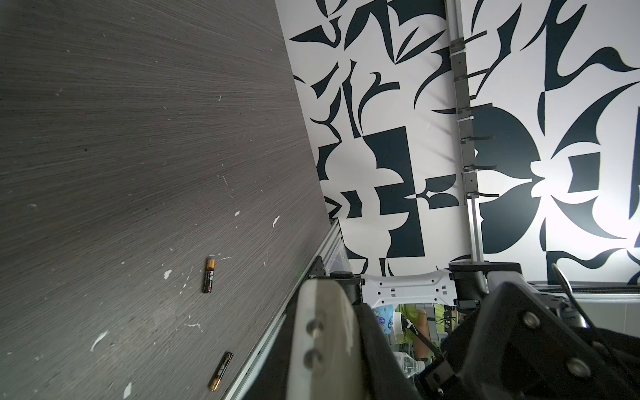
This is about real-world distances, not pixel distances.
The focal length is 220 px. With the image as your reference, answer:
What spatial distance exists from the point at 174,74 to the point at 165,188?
0.510 ft

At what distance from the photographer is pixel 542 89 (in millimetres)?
554

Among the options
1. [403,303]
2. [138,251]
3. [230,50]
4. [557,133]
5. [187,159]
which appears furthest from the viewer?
[557,133]

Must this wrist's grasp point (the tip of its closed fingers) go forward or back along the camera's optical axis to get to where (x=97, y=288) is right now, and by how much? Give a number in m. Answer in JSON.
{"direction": "forward", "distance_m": 0.122}

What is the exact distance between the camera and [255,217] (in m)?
0.44

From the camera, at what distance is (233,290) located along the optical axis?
36.4 centimetres

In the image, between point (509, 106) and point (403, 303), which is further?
point (509, 106)

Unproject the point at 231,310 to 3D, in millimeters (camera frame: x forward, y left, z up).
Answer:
(355, 153, -178)

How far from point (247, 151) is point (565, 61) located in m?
0.76

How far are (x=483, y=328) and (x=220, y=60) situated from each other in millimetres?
491

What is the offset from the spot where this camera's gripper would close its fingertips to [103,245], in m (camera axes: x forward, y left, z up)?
(0.130, 0.225, 0.000)

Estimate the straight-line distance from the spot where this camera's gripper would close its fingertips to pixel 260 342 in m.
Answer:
0.39

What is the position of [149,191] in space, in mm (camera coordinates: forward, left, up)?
(270, 216, 0)

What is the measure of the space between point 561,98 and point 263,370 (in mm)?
807

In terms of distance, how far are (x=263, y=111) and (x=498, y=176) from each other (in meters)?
0.66

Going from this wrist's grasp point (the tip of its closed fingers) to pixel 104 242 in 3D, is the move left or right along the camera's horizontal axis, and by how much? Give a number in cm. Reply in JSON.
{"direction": "left", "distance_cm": 22.5}

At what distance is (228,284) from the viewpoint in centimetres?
35.5

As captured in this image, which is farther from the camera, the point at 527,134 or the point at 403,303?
the point at 527,134

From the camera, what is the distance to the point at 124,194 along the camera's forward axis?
0.25 meters

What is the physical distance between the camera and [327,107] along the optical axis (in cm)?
72.9

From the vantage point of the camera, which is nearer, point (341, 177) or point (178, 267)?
point (178, 267)

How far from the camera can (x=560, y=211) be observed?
0.61 metres

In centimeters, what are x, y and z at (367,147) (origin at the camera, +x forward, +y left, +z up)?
(72.8, -12.9, 13.2)

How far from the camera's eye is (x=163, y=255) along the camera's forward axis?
0.903ft

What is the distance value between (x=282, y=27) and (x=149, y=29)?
1.638 feet

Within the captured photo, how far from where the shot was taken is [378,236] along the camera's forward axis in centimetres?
81.1

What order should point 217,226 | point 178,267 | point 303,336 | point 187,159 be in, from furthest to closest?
point 217,226 > point 187,159 > point 178,267 > point 303,336
